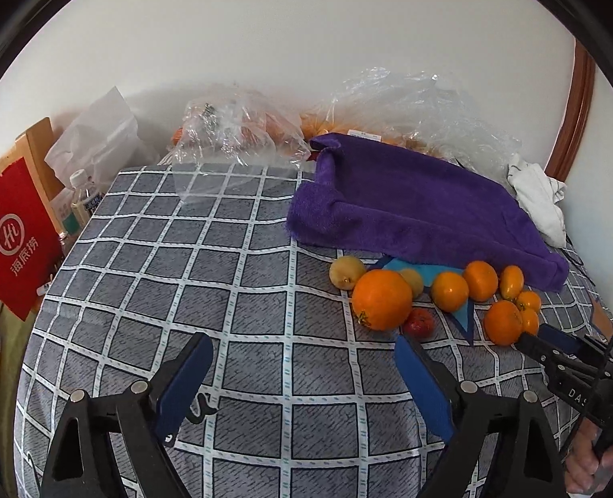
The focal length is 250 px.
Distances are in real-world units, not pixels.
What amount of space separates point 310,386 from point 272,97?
1.573 ft

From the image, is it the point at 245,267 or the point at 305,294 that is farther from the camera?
the point at 245,267

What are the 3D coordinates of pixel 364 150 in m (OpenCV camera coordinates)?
(0.087, -0.148, 0.341)

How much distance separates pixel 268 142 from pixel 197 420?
30.5 centimetres

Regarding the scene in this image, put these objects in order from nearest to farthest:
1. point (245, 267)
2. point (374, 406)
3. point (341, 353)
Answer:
point (374, 406) < point (341, 353) < point (245, 267)

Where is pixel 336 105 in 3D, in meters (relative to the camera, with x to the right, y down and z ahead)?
(0.052, -0.253, 0.381)

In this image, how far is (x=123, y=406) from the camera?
1.89 inches

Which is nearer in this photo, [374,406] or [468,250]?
[374,406]

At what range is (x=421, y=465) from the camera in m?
0.090

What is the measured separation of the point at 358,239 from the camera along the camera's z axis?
8.38 inches

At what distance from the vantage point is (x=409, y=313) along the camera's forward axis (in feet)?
0.506

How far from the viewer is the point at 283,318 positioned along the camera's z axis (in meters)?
0.158

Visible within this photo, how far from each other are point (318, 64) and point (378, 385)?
49.8cm

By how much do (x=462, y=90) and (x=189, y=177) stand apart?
1.807 feet

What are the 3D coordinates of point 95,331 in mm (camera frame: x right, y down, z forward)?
(-154, 56, 123)

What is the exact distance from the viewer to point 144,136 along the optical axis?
0.446 meters

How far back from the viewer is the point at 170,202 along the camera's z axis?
0.242m

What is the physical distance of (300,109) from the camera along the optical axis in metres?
0.427

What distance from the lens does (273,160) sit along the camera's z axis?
297 millimetres

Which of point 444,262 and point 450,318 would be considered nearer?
point 450,318

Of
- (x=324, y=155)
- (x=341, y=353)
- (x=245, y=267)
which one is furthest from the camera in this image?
(x=324, y=155)

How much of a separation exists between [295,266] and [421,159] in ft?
0.966

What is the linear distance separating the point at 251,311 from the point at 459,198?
1.127ft
